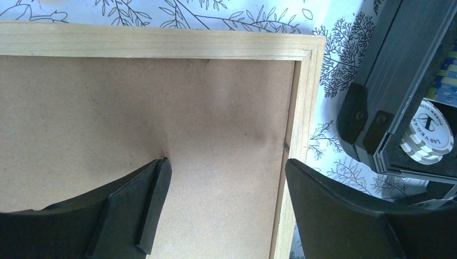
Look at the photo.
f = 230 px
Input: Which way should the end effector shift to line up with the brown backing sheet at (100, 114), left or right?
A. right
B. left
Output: B
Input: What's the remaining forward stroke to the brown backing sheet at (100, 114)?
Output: 1 cm
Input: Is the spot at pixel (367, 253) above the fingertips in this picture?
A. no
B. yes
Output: A
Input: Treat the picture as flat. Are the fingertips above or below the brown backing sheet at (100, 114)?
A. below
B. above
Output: A
